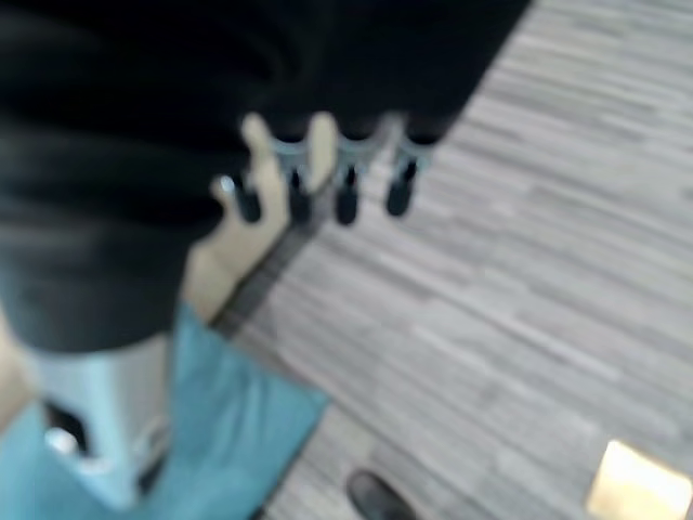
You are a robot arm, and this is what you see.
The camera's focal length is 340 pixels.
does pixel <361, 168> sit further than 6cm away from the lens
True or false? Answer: True
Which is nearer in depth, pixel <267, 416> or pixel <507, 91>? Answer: pixel <267, 416>
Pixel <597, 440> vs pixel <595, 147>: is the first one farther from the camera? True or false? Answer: False
